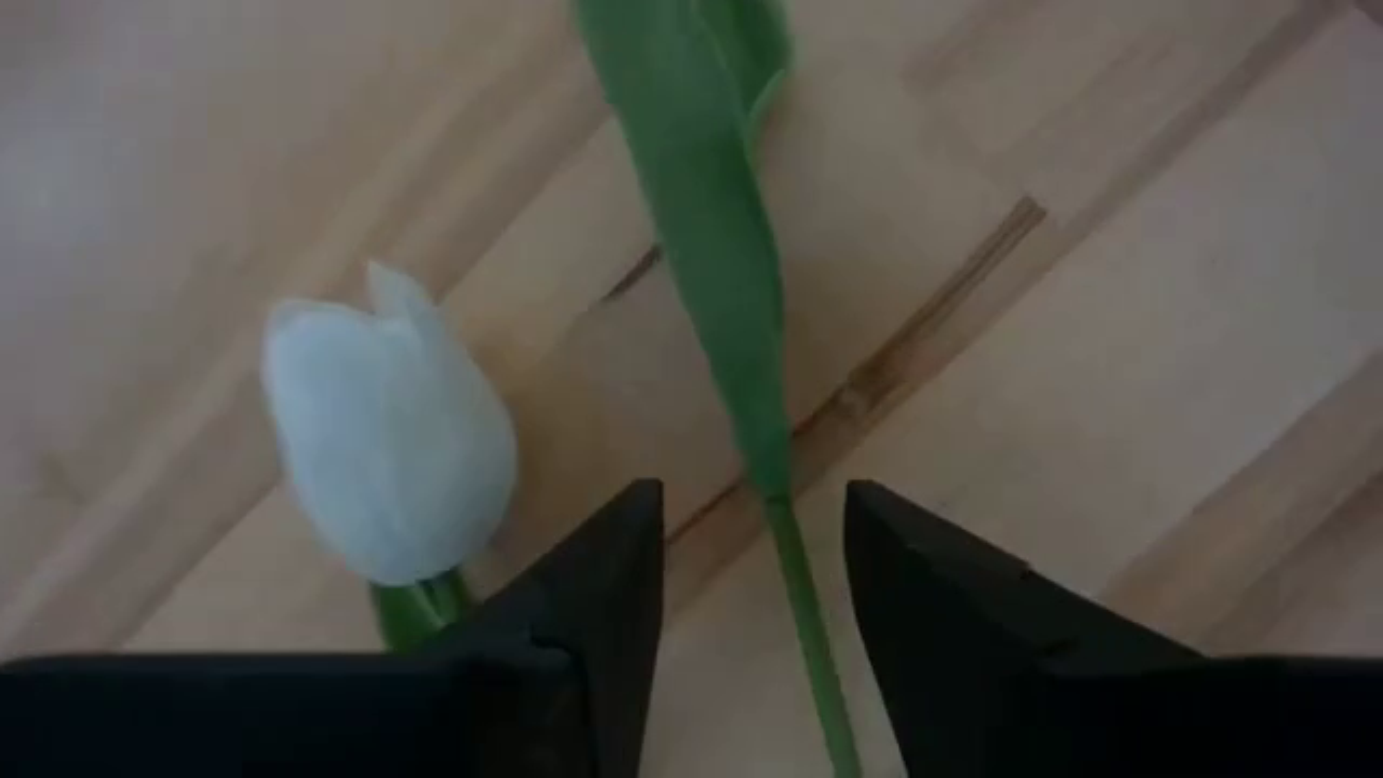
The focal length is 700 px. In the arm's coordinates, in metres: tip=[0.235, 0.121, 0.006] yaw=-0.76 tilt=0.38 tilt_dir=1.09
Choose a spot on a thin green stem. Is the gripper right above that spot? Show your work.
Thin green stem: at (804, 627)
Going straight down, the gripper lands at: (761, 509)
Offset right in the picture ≈ 0.007 m
Offset up in the picture ≈ -0.020 m
Picture right, in the arm's axes = (cos(yaw), sin(yaw)) = (cos(-0.76), sin(-0.76)) = (0.725, -0.689)
Picture up, in the arm's axes = (-sin(yaw), cos(yaw)) = (0.689, 0.725)
Move = offset right * picture right + offset up * picture up = 0.007 * (0.725, -0.689) + (-0.020) * (0.689, 0.725) = (-0.009, -0.019) m
New position = tip + move = (0.235, 0.121) + (-0.009, -0.019) = (0.226, 0.102) m
Distance to move = sqrt((-0.009)^2 + (-0.019)^2) = 0.021 m
Lined up (within 0.02 m)? 0.021 >= 0.02, so no
